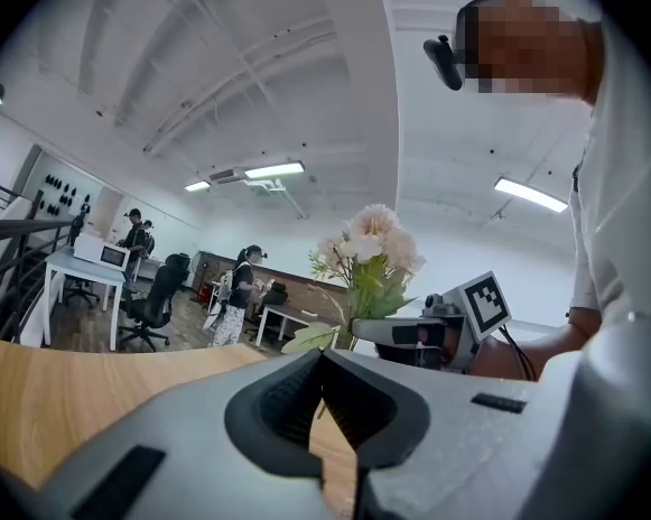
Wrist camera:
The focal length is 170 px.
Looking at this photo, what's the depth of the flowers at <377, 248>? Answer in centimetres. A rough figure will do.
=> 18cm
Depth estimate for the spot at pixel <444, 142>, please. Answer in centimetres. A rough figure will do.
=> 175cm
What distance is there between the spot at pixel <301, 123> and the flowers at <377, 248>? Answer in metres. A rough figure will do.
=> 2.80m
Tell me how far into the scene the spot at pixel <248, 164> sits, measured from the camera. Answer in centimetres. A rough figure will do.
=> 323cm
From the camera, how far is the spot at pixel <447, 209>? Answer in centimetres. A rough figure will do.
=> 266cm
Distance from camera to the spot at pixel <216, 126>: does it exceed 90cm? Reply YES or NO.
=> YES
